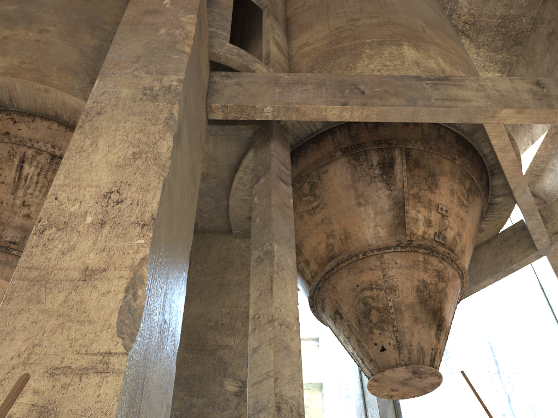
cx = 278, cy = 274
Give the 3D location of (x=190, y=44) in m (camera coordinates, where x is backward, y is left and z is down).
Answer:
(-3.88, 0.71, -1.86)

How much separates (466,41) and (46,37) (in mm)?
8416

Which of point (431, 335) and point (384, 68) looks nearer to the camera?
point (431, 335)

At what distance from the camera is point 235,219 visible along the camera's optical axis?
23.0 feet

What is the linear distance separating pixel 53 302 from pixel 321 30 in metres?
5.73

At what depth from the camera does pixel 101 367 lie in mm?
2009

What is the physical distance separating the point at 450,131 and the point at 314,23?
99.3 inches

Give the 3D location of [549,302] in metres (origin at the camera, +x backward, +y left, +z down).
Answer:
(-9.43, -5.31, 0.58)

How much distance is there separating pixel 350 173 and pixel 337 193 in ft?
0.93

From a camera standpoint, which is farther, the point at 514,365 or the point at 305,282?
the point at 514,365

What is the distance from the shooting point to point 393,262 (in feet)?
17.5

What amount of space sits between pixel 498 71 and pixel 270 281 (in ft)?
31.4

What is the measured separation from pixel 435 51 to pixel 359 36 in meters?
0.97

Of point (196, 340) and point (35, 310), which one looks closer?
point (35, 310)

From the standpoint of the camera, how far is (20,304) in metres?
2.20

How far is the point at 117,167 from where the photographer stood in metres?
2.83

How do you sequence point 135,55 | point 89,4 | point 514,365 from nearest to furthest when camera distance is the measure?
point 135,55
point 89,4
point 514,365

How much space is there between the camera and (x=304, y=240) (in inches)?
235

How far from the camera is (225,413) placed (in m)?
5.56

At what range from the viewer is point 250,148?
20.0 feet

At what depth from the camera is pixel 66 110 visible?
559cm

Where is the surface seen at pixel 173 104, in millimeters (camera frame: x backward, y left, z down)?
(-3267, 723, -1154)

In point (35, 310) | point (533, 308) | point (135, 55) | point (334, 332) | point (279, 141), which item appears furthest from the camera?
point (533, 308)
